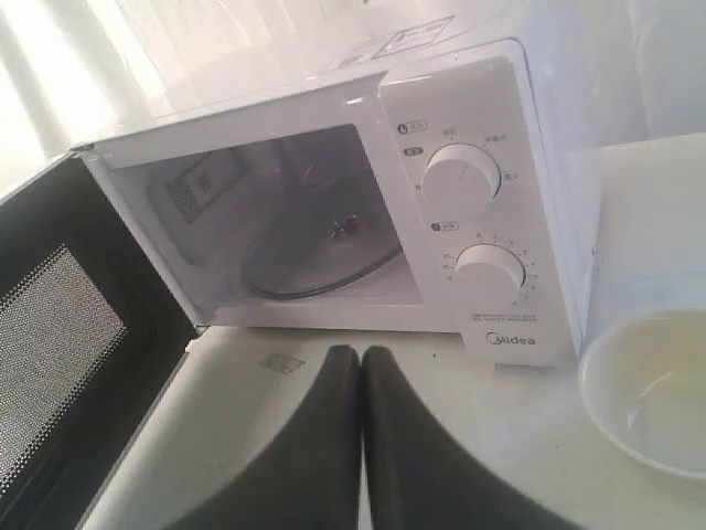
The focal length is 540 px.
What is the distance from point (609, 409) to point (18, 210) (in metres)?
0.486

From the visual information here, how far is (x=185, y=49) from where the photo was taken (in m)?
0.885

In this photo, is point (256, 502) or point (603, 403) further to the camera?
point (603, 403)

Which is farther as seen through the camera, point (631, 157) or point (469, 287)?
point (631, 157)

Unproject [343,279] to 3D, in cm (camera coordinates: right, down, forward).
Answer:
(-0.8, 3.9, 54.1)

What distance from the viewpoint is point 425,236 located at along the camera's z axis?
38.2cm

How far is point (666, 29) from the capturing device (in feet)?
2.138

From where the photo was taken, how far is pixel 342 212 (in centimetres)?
68.8

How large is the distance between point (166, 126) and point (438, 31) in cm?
21.9

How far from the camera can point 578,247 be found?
0.424 metres

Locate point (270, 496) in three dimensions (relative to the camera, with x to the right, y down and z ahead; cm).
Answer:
(-1.0, 3.1, 6.7)

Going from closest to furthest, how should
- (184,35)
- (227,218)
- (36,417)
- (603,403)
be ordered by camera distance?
(603,403), (36,417), (227,218), (184,35)

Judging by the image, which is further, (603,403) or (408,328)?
(408,328)

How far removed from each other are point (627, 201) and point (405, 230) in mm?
310

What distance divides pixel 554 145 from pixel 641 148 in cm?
34.5

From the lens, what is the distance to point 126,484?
0.482m

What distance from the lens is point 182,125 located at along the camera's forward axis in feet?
1.372

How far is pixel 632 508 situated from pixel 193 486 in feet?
1.069

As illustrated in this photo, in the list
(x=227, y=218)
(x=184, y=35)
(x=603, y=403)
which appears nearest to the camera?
(x=603, y=403)

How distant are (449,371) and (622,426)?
13.6cm

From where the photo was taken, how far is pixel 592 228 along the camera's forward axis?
0.498m

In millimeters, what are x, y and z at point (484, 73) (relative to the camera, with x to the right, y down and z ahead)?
(73, -91, 298)

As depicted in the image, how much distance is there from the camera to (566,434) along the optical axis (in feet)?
1.217
